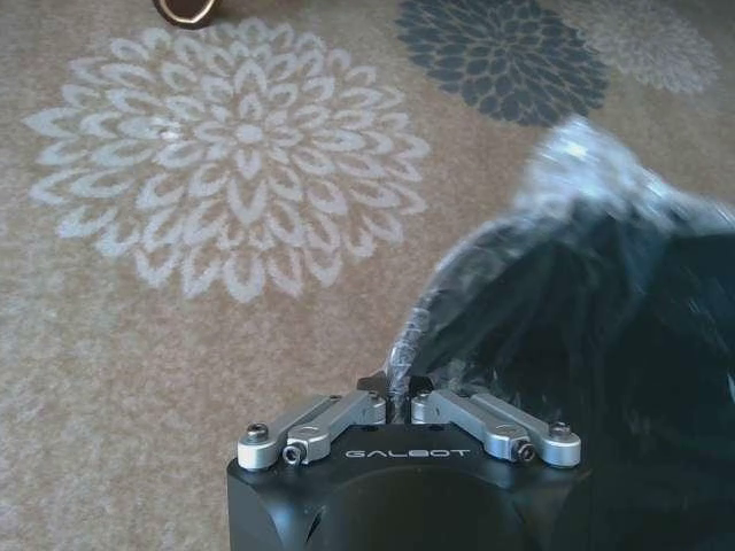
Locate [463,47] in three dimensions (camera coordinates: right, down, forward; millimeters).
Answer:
(151, -379, 725)

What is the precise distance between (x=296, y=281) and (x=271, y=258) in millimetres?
37

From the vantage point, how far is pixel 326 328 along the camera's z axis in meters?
0.449

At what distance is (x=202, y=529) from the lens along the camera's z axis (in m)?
0.348

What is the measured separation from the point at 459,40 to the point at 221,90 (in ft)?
1.324

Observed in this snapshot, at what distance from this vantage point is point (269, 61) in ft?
2.007

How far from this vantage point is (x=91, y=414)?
36.8 cm

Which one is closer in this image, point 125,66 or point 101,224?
point 101,224

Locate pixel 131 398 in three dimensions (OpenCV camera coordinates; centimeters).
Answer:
(-20.1, 9.8, 38.0)

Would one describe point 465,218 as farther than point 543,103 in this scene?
No

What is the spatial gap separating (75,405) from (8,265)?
0.497ft

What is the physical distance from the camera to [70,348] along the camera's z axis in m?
0.388

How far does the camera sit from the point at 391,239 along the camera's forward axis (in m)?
0.517

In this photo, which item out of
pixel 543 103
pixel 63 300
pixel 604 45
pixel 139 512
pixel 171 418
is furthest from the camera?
pixel 604 45

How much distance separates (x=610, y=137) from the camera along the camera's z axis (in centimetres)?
71.2

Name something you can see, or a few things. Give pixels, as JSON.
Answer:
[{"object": "liner bag", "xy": [393, 396]}]

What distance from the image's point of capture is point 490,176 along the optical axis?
601 mm

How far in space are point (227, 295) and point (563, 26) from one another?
31.20 inches
